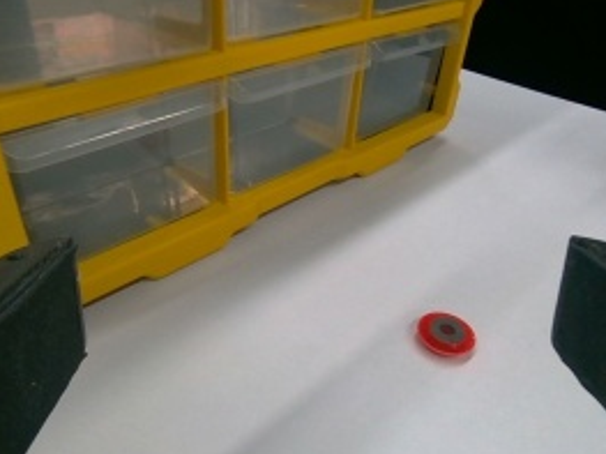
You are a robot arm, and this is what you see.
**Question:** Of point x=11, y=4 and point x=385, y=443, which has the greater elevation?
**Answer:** point x=11, y=4

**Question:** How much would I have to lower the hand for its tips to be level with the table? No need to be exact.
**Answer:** about 126 mm

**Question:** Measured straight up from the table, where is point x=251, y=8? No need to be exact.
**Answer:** about 138 mm

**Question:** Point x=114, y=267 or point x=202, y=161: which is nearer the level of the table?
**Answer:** point x=114, y=267

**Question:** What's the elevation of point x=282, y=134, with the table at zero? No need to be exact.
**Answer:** about 56 mm

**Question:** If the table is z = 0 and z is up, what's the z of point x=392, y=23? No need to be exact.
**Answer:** about 114 mm

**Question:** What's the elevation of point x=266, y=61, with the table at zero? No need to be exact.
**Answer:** about 110 mm

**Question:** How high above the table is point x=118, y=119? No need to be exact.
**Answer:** about 102 mm

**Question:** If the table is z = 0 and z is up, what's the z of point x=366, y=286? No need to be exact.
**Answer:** about 0 mm

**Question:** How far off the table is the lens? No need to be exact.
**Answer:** about 198 mm

